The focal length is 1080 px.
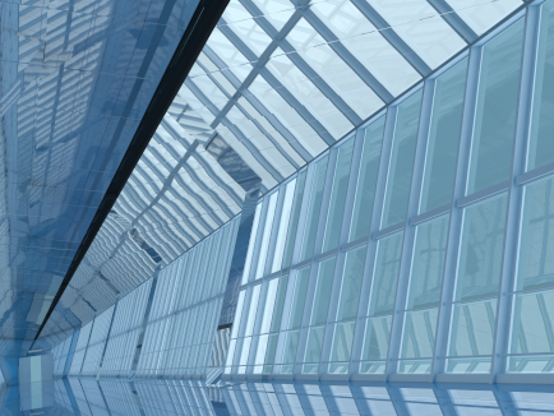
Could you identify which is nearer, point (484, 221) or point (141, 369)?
point (484, 221)

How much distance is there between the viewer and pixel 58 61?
446 inches

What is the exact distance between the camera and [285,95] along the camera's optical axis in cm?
1482

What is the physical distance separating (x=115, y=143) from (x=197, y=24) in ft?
17.5

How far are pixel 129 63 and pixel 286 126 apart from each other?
7.09 m

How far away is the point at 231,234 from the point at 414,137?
6968mm

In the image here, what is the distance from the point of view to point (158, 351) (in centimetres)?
4353

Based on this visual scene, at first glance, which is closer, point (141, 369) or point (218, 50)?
point (218, 50)

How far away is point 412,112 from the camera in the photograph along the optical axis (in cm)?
3751

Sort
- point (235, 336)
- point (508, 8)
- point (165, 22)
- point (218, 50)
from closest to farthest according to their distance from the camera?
point (165, 22), point (218, 50), point (508, 8), point (235, 336)

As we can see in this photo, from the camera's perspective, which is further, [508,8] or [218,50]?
[508,8]

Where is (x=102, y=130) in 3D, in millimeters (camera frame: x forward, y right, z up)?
(14464, -2237, 1029)

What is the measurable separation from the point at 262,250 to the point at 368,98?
8137 millimetres

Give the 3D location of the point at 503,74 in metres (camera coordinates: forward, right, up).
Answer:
(38.07, 8.04, 4.63)

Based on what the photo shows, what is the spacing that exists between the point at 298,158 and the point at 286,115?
677 centimetres

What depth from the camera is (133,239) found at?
30.5 metres

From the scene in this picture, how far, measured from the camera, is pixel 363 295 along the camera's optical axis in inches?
742

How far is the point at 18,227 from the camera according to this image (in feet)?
82.4

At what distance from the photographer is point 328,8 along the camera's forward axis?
1049 cm

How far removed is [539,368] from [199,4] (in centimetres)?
2630

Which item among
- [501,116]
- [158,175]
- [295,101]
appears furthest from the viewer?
[501,116]

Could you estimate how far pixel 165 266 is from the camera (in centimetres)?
4397

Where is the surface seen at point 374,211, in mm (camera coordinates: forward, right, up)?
(19082, 1686, -40)
